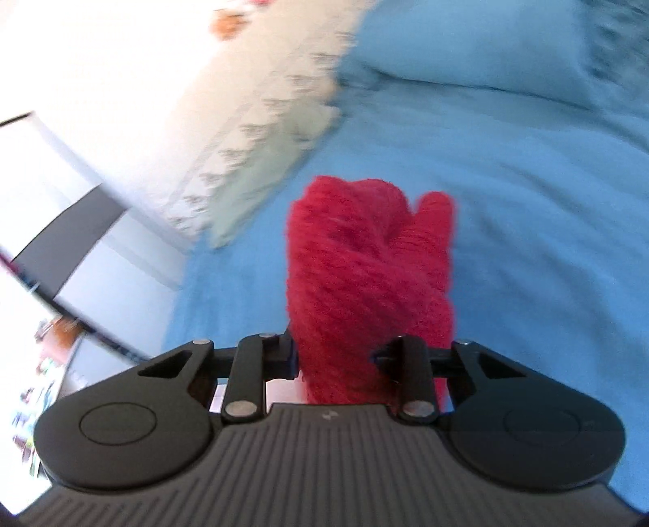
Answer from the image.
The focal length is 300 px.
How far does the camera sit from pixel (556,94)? 26.4 centimeters
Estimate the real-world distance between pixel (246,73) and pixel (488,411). 138.7 centimeters
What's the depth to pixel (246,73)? 108.5 centimeters
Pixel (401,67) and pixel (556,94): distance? 43.6 centimeters
